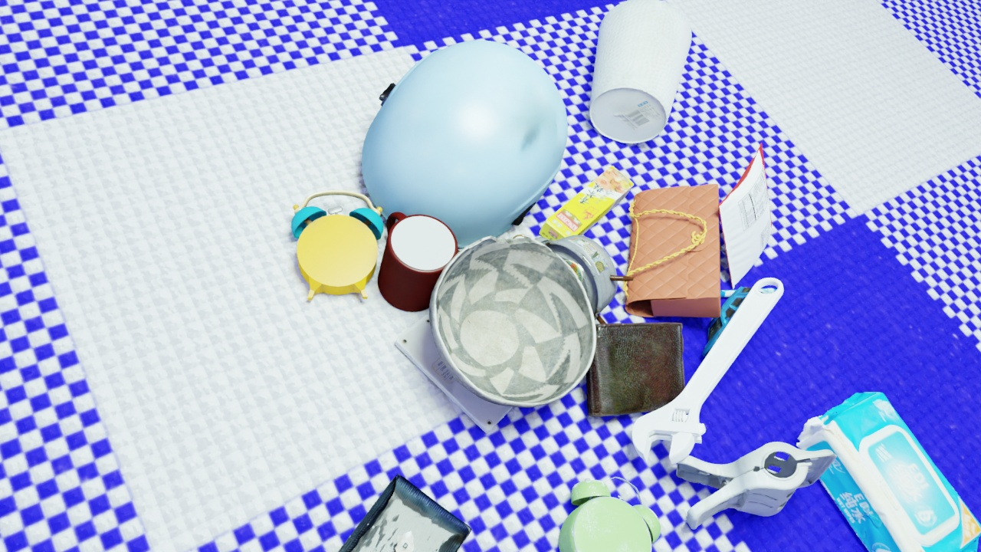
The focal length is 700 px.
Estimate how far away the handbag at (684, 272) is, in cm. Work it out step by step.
Endpoints: (672, 187), (672, 317)
True span ≈ 15.9 cm
Span in the image = 317 − 187 = 130 px
Distance from the camera = focal length × true span ÷ span in the image = 700 × 15.9 ÷ 130 = 85.6 cm
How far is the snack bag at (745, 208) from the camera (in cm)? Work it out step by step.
Endpoints: (760, 145), (733, 288)
True span ≈ 18.7 cm
Span in the image = √((760 − 733)² + (288 − 145)²) = 146 px
Distance from the camera = focal length × true span ÷ span in the image = 700 × 18.7 ÷ 146 = 89.7 cm
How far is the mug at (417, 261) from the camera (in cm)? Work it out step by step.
Endpoints: (417, 214), (417, 311)
True span ≈ 10.4 cm
Span in the image = 311 − 214 = 97 px
Distance from the camera = focal length × true span ÷ span in the image = 700 × 10.4 ÷ 97 = 75.1 cm
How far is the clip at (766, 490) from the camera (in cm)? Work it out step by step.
Endpoints: (679, 477), (832, 451)
True span ≈ 15.6 cm
Span in the image = √((832 − 679)² + (477 − 451)²) = 155 px
Distance from the camera = focal length × true span ÷ span in the image = 700 × 15.6 ÷ 155 = 70.5 cm
